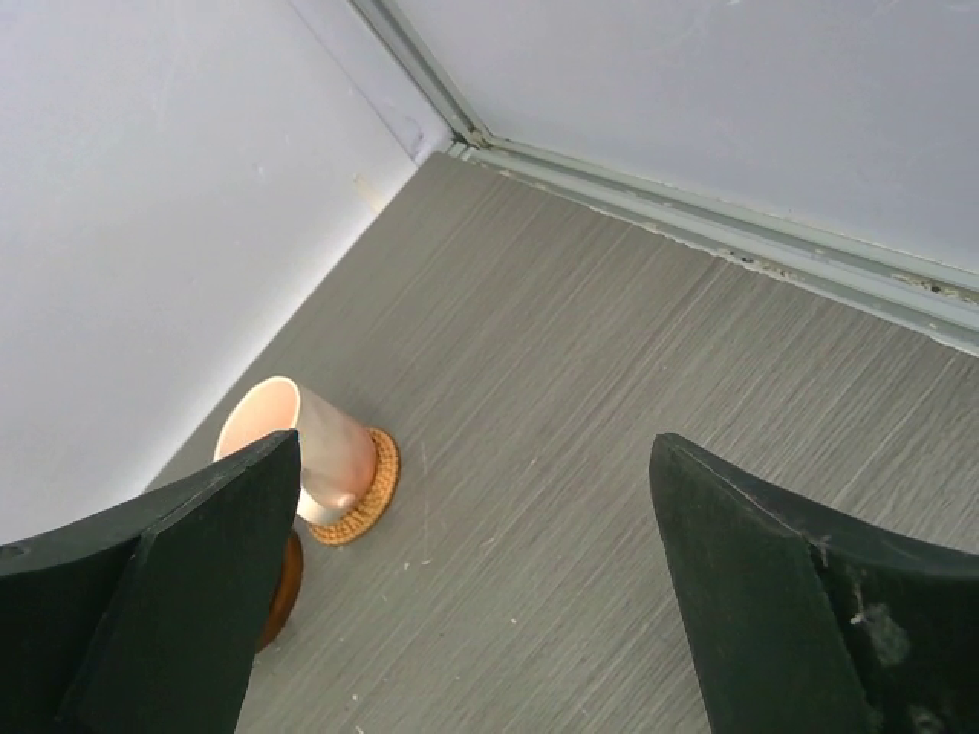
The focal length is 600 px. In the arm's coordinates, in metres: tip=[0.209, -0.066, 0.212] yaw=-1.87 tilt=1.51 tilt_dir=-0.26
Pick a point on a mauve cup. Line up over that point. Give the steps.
Mauve cup: at (338, 450)
Spot straight below the gripper: (717, 616)
Error right in the picture ≈ -0.221 m
Error up in the picture ≈ 0.132 m
Picture right, in the arm's axes = (cos(yaw), sin(yaw)) = (cos(-1.87), sin(-1.87)) = (-0.295, -0.956)
Picture up, in the arm's axes = (-sin(yaw), cos(yaw)) = (0.956, -0.295)
Move = error right × picture right + error up × picture up = -0.221 × (-0.295, -0.956) + 0.132 × (0.956, -0.295) = (0.191, 0.172) m
Goal = tip + move = (0.209, -0.066) + (0.191, 0.172) = (0.400, 0.106) m
Length of the move = √(0.191² + 0.172²) = 0.257 m
Lined up to begin with (within 0.02 m)? 0.257 ≥ 0.02, so no
